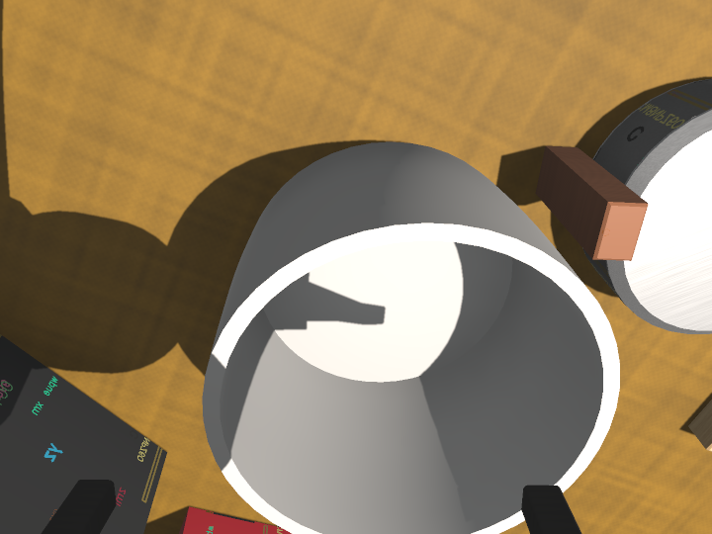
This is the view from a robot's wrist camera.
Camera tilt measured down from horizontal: 63 deg
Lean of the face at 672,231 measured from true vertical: 90 deg
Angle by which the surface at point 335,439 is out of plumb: 2 deg
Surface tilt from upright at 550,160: 0 deg
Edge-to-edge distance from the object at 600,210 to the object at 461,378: 0.7 cm
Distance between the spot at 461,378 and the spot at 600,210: 9.9 cm
